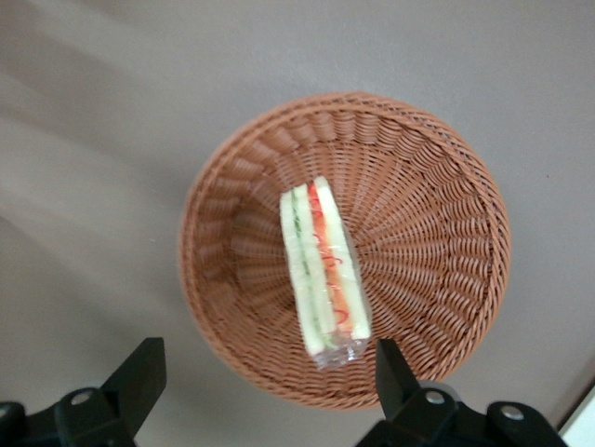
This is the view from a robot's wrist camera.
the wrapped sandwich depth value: 26.4 centimetres
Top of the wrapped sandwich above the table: 13.1 centimetres
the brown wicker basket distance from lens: 34.6 centimetres
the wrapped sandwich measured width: 5.4 centimetres
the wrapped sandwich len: 15.2 centimetres
